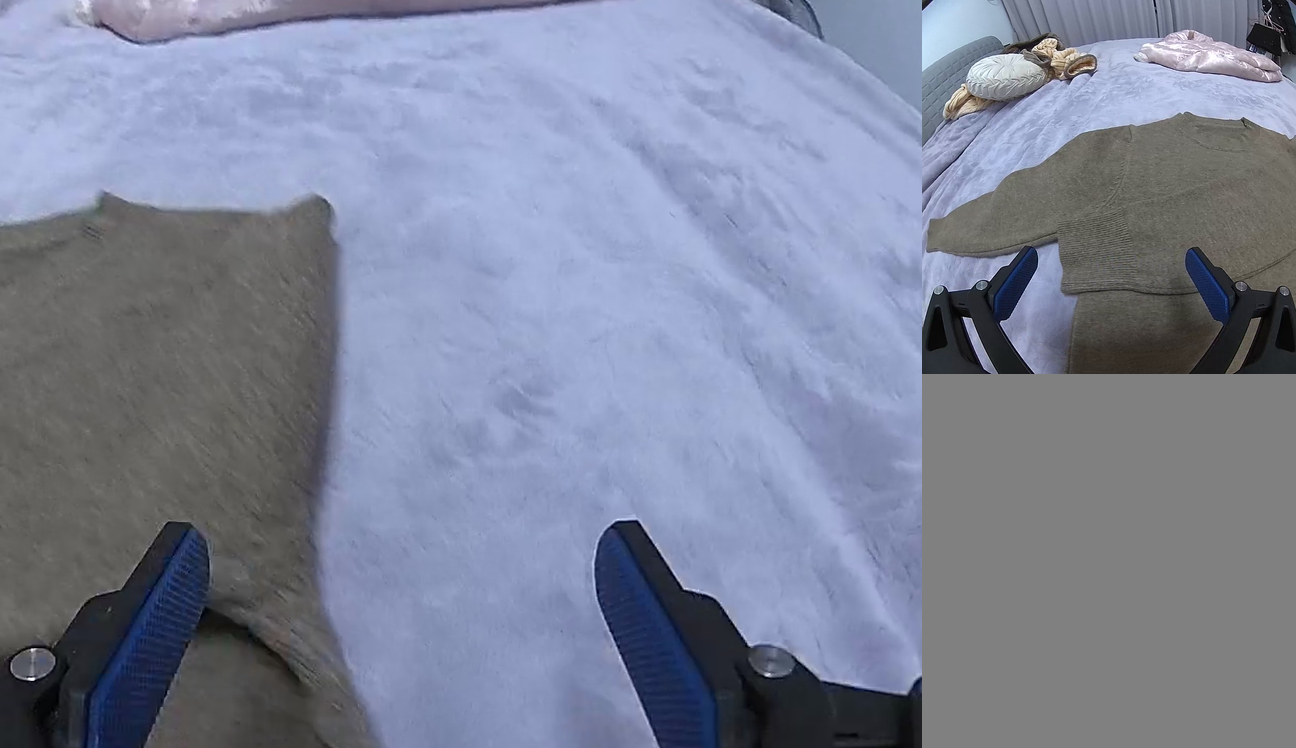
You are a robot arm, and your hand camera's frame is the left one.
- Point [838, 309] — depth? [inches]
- 10.5 in.
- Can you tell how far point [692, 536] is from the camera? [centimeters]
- 19.5 cm.
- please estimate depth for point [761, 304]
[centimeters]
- 27.3 cm.
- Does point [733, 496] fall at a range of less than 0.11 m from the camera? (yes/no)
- No.
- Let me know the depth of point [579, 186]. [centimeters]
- 32.9 cm.
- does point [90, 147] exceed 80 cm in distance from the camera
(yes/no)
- No.
